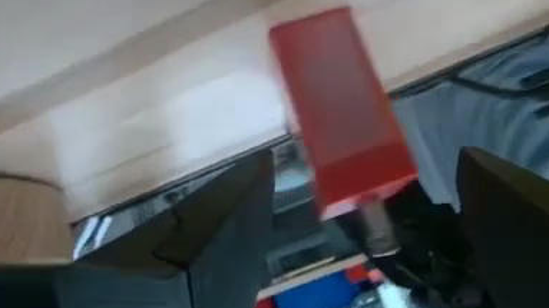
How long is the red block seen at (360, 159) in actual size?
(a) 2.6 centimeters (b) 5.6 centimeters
b

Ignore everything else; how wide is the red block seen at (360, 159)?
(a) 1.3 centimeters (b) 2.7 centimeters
b

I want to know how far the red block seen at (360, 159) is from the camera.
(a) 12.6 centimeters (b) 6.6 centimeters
a

